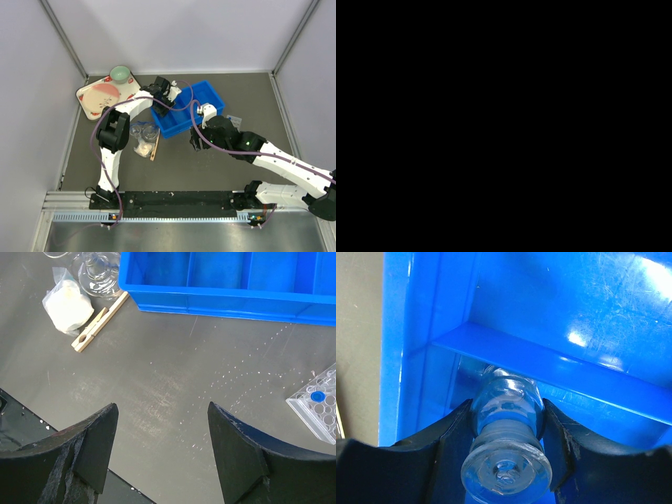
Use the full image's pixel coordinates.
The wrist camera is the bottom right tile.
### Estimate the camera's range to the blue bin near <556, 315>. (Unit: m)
It's roughly 0.142 m from the lens.

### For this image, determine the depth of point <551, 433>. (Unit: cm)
About 8.6 cm from the camera.

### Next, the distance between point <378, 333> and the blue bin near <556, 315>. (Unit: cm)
About 14.4 cm apart.

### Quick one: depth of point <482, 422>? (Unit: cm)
Maybe 9.9 cm.

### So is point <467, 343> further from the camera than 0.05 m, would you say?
Yes.

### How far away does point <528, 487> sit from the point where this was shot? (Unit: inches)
Close to 3.5 in.

